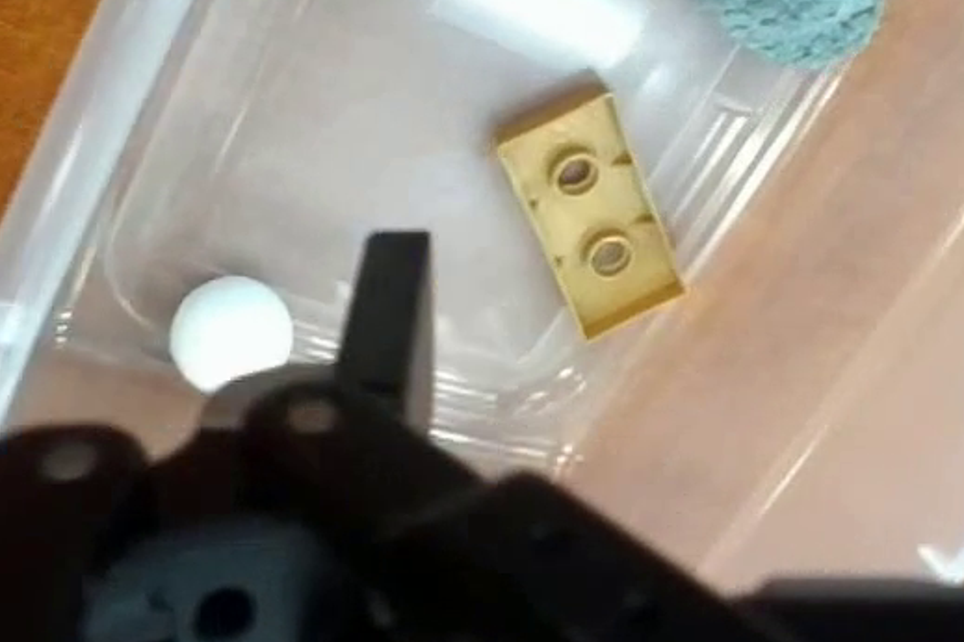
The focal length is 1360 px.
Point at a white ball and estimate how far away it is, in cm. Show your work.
Pixel: (233, 333)
Endpoints: (169, 353), (286, 306)
Span in pixels = sqrt((286 - 169)^2 + (353 - 306)^2) = 126 px
Physical span: about 3.8 cm
Depth = focal length * physical span / span in pixels = 1360 * 3.8 / 126 = 41.0 cm
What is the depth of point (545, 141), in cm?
43.0
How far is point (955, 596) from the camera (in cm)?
9.7
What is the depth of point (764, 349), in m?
0.442
